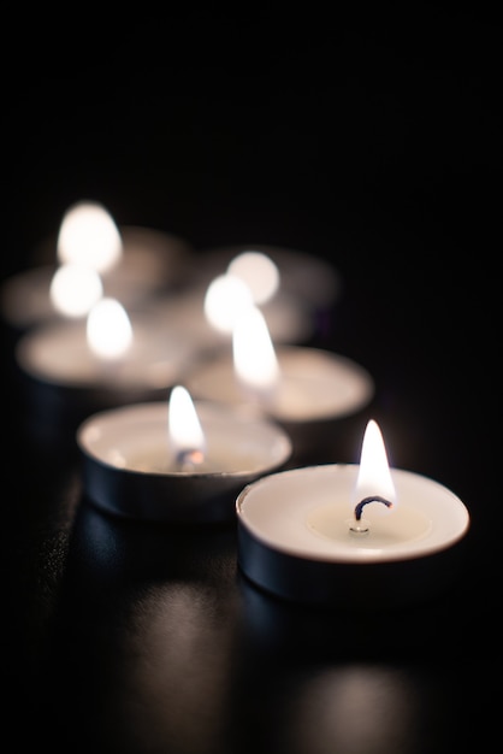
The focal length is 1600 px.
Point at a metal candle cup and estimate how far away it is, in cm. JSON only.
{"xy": [337, 555], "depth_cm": 25.5}
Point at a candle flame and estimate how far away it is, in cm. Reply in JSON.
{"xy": [374, 469], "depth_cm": 27.5}
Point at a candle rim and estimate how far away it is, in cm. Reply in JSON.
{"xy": [349, 552], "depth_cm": 26.0}
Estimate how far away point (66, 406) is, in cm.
34.4
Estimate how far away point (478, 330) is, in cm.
40.1
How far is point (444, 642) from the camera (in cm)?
25.3
